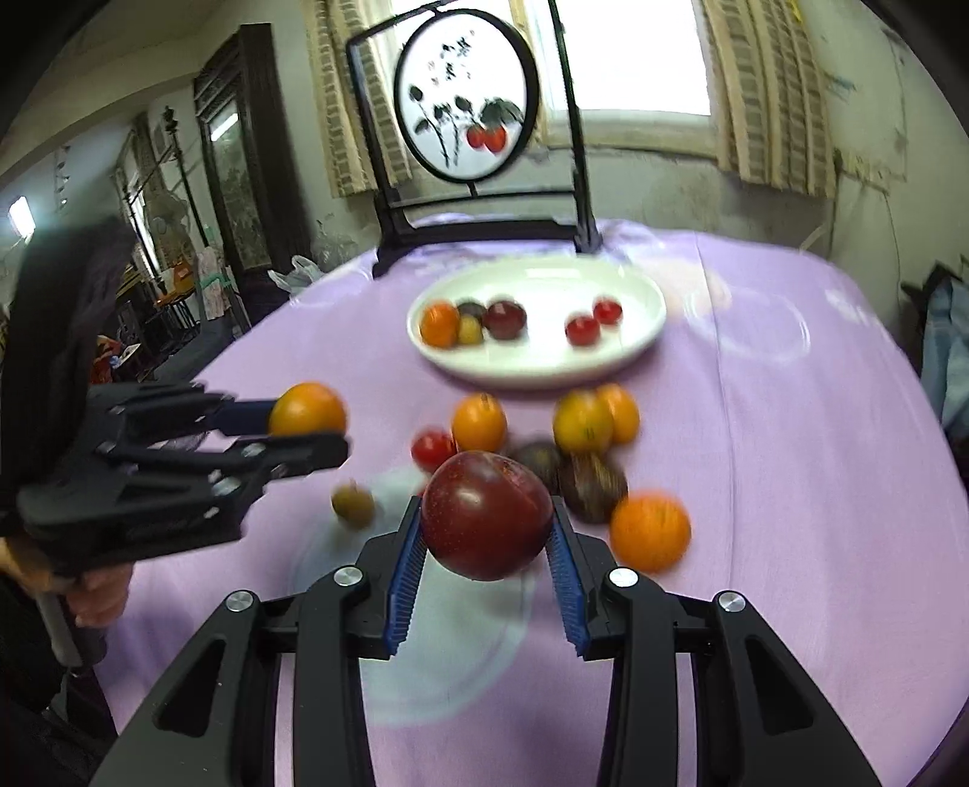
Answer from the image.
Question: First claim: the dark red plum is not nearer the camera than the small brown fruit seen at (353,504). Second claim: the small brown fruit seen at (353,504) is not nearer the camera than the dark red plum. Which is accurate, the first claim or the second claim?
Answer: the second claim

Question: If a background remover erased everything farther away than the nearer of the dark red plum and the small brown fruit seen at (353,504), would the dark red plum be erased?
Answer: no

